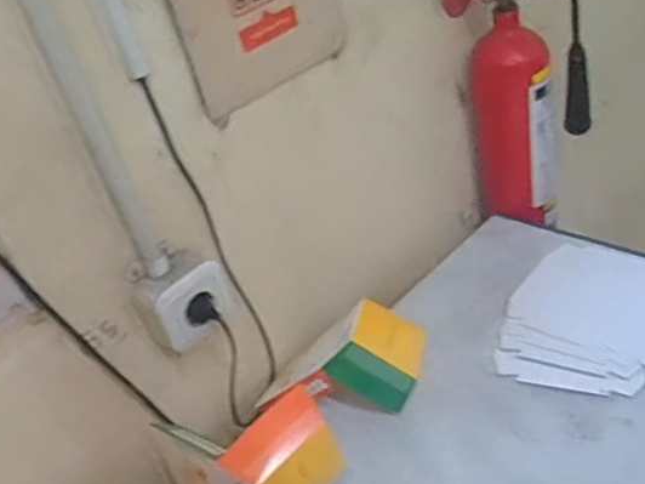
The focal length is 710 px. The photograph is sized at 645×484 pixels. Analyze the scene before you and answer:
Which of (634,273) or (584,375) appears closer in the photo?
(584,375)

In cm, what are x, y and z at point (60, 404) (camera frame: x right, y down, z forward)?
(-25.0, 15.7, 71.1)

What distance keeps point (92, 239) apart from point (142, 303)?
86mm

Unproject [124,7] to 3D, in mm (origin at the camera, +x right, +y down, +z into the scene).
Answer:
(-170, -203, 643)

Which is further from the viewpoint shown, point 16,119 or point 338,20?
point 338,20

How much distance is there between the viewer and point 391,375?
76.8 centimetres

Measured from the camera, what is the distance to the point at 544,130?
985 mm

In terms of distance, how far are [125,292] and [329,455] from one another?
0.257 m

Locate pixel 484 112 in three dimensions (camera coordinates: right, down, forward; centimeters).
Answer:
(24.3, -19.5, 104.2)

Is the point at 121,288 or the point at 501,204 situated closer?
the point at 121,288

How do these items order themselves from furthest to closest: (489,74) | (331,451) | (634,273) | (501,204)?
(501,204) > (489,74) > (634,273) > (331,451)

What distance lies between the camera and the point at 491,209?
112.0cm

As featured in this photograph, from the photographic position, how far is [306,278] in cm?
90.7

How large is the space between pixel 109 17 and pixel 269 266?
0.333 meters

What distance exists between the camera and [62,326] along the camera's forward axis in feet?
2.229

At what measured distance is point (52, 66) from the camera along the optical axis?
0.619m

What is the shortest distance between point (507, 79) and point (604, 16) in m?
0.995

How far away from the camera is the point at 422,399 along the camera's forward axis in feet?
2.598

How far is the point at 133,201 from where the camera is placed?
70.7cm

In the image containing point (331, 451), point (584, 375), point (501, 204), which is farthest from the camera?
point (501, 204)

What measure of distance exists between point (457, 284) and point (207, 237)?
14.09 inches

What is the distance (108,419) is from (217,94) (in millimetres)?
347

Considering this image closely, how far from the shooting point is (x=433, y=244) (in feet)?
3.478
